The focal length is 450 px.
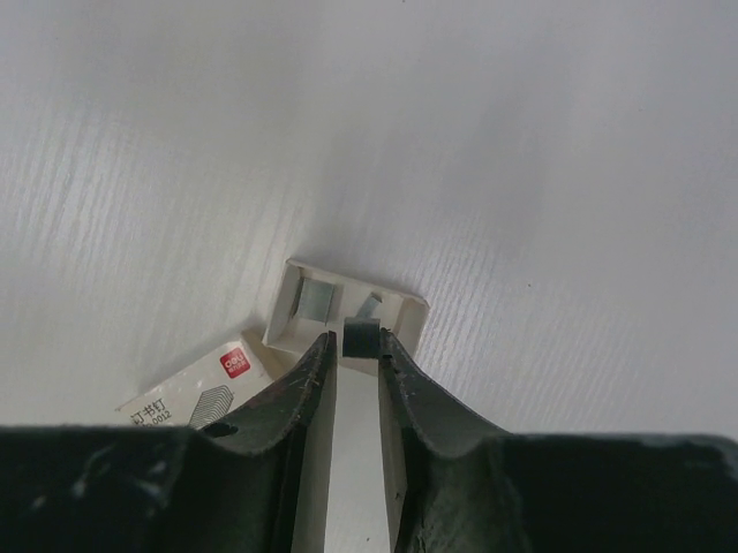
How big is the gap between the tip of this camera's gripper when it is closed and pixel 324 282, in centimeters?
2.8

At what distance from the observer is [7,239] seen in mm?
157

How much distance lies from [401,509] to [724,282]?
0.584 feet

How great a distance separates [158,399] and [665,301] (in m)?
0.192

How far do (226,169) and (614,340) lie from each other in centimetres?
15.9

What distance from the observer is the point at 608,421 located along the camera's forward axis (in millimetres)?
181

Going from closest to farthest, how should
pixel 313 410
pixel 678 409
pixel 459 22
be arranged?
1. pixel 313 410
2. pixel 459 22
3. pixel 678 409

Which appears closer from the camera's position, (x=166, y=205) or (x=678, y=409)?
(x=166, y=205)

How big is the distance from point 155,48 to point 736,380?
252 mm

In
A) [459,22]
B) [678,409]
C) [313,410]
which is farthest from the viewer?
[678,409]

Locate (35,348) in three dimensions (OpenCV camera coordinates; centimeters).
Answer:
(-12.2, 2.5, 16.4)

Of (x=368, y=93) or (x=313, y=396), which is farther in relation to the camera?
(x=368, y=93)

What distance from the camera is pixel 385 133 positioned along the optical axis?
0.158 m

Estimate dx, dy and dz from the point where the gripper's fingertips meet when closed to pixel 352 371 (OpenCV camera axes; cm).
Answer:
(-0.3, 1.4, 2.2)

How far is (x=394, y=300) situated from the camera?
0.550 ft

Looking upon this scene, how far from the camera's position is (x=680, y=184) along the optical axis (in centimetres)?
16.7

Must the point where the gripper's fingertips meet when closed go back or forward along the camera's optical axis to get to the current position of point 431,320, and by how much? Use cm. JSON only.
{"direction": "forward", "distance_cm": 2.1}

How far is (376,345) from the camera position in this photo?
0.439 ft

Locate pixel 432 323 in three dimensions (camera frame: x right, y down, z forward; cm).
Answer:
(2.4, 1.6, 17.0)

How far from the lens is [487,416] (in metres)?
0.177

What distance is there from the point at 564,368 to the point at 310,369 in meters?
0.115

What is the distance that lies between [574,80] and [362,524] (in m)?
0.188

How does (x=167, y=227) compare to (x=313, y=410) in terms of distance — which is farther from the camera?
(x=167, y=227)

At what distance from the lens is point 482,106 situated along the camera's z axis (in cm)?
15.8

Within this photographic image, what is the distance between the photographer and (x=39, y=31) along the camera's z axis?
5.78 inches

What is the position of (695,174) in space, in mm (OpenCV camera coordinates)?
(122, -39, 166)

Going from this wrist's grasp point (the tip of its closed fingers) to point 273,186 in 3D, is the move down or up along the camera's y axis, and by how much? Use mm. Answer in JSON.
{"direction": "up", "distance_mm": 53}
